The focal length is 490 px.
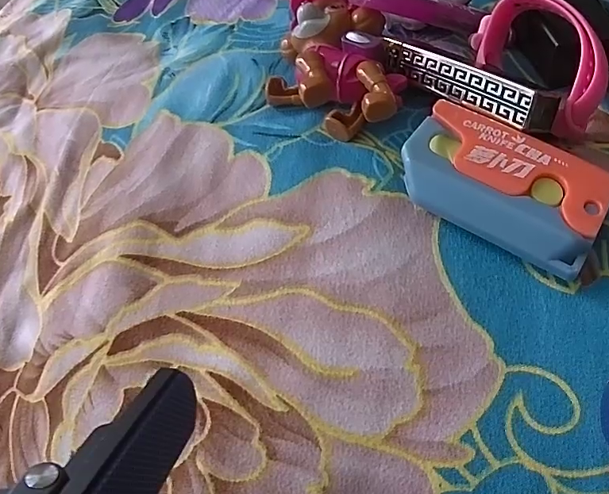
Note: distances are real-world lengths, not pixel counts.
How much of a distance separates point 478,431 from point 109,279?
5.56 inches

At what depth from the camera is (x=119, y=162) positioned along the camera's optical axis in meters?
0.212

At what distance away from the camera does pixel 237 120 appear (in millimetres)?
206

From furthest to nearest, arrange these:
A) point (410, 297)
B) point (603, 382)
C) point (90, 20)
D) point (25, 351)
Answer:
point (90, 20) → point (25, 351) → point (410, 297) → point (603, 382)

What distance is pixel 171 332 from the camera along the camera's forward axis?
6.41 inches

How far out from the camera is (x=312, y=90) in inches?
6.86

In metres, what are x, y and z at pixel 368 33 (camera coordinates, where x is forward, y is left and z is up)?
(0.188, -0.024, 0.089)

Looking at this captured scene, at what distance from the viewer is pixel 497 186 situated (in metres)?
0.139

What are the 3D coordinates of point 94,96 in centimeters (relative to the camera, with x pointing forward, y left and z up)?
(24.6, 12.1, 8.1)

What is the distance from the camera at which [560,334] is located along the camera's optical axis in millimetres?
129

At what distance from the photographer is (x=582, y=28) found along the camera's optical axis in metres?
0.146

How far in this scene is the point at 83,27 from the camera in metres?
0.289

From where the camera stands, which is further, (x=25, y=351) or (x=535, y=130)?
(x=25, y=351)

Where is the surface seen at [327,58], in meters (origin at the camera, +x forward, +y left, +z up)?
(0.181, -0.007, 0.074)

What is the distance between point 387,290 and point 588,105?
10.0cm

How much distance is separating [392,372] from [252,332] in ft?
0.153

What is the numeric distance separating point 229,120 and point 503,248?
0.419 feet

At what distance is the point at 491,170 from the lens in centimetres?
14.2

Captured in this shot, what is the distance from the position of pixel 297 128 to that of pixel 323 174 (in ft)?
0.092

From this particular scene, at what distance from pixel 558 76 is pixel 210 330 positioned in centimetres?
17.1

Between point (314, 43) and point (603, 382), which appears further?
point (314, 43)

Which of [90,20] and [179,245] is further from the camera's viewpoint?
[90,20]

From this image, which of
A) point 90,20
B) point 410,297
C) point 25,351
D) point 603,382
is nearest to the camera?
point 603,382
